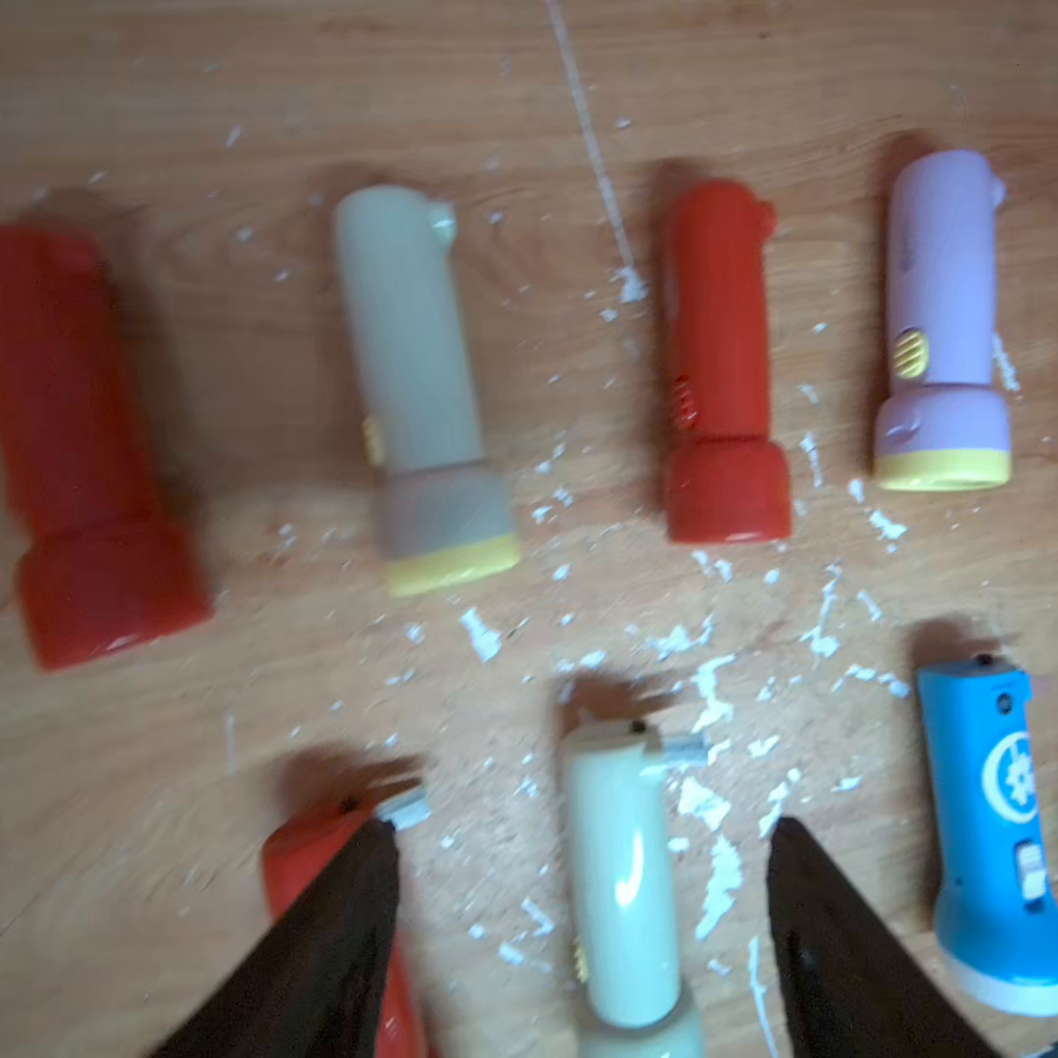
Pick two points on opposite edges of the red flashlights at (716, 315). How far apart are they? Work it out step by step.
Real size ≈ 12.1 cm
Edges: (709, 179), (730, 543)
Size in the image = √((730 − 709)² + (543 − 179)²) = 365 px
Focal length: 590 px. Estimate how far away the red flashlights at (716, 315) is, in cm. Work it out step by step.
Distance = focal length × real size / size in the image = 590 × 12.1 / 365 = 19.6 cm
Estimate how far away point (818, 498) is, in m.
0.252
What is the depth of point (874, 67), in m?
0.257
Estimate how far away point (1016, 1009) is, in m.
0.219
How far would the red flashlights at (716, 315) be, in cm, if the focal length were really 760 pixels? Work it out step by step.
Distance = focal length × real size / size in the image = 760 × 12.1 / 365 = 25.2 cm
